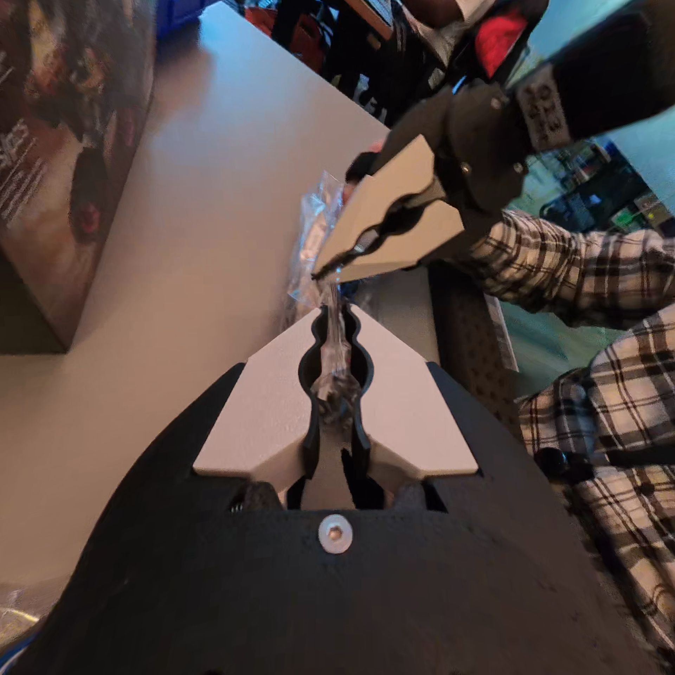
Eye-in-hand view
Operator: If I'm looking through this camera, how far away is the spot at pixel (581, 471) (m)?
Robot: It's roughly 0.274 meters from the lens.
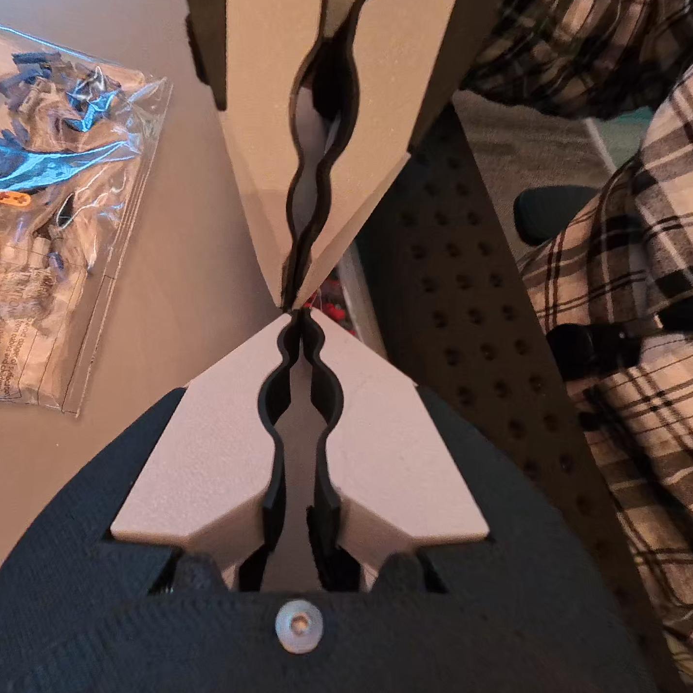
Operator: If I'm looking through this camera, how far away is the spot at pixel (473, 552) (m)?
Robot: It's roughly 0.063 meters from the lens.
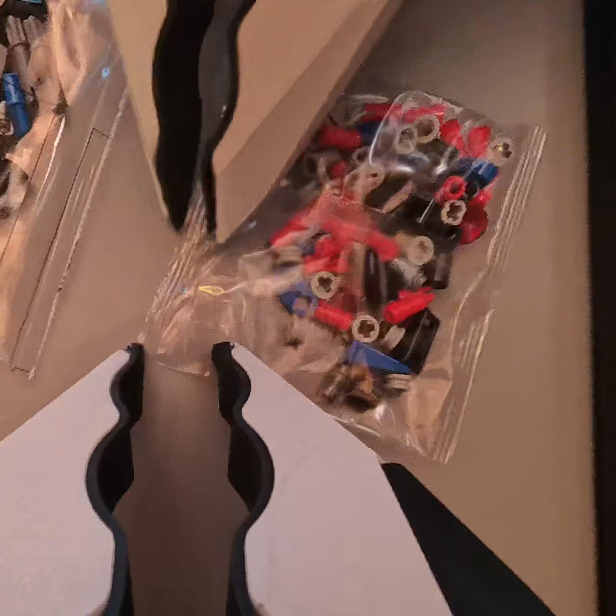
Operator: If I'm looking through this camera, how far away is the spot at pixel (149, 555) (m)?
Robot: It's roughly 0.137 meters from the lens.
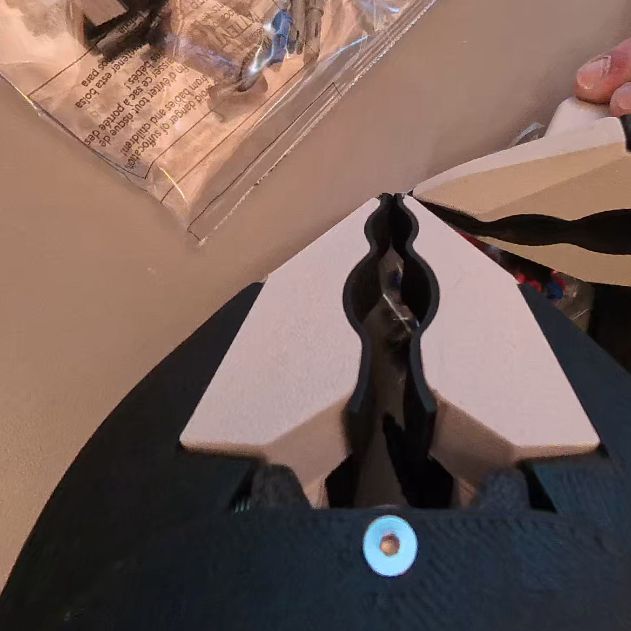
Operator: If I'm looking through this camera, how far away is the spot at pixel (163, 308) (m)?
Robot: It's roughly 0.131 meters from the lens.
